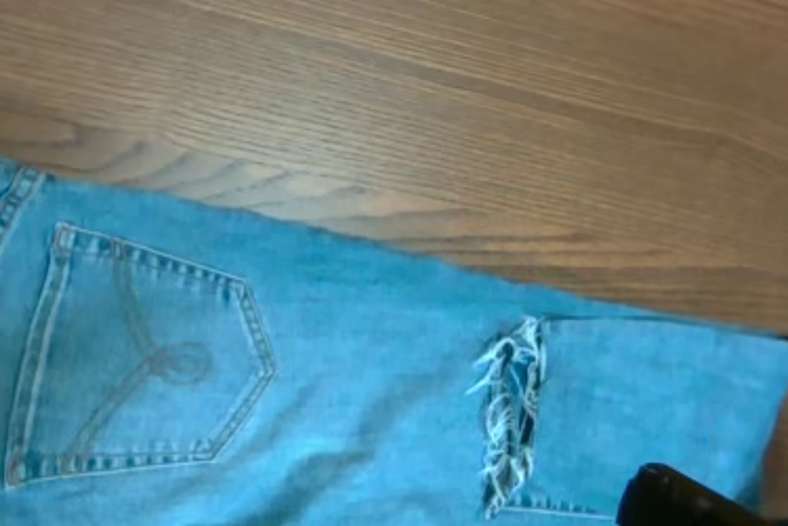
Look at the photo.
Query: What's the left-right separation from the fingertips to the denim seen at <234, 383>?
(a) 4.7 centimetres left (b) 4.7 centimetres right
Result: a
Query: How much more must the gripper move forward for its fingers to be level with the denim seen at <234, 383>?
(a) 53.2 centimetres (b) 27.7 centimetres
Result: b
Query: What distance lies between the back pocket seen at <146, 373> and the tips of the gripper?
(a) 16.5 centimetres (b) 33.7 centimetres
Result: b
